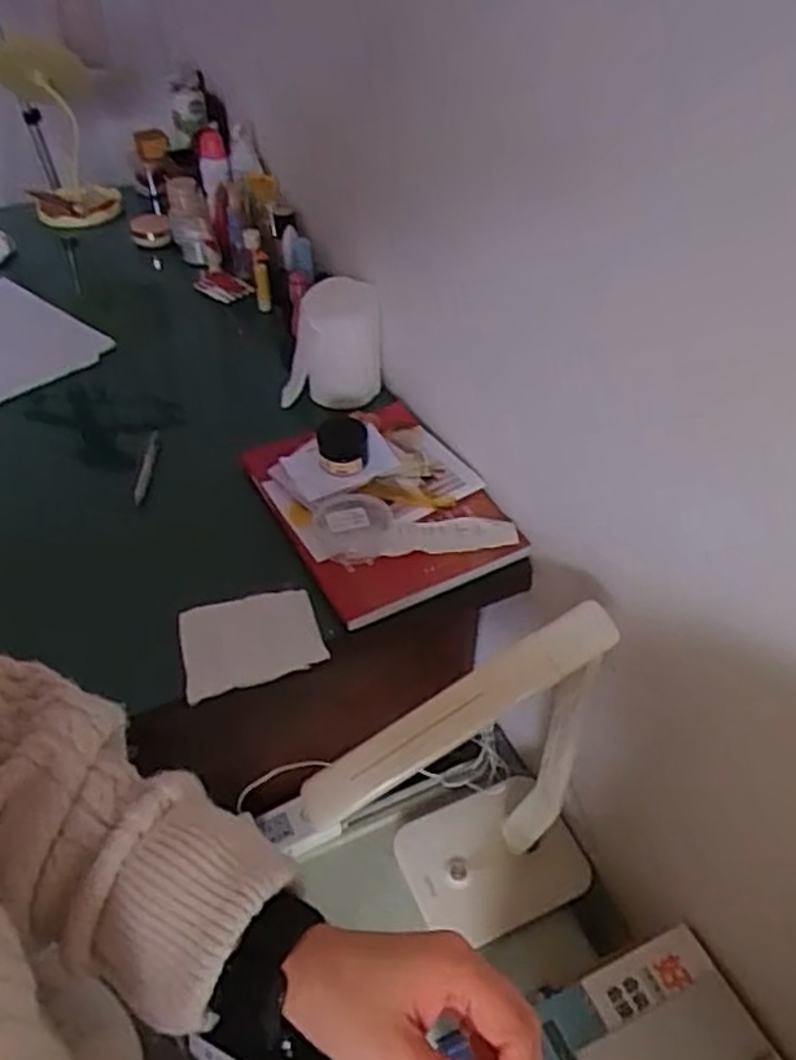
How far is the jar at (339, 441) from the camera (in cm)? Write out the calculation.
Edge pixels: (342, 414), (342, 476)
Actual span ~ 6.8 cm
Span in pixels = 476 - 414 = 62 px
Focal length ~ 800 px
Distance from the camera = focal length * actual span / span in pixels = 800 * 6.8 / 62 = 87.7 cm
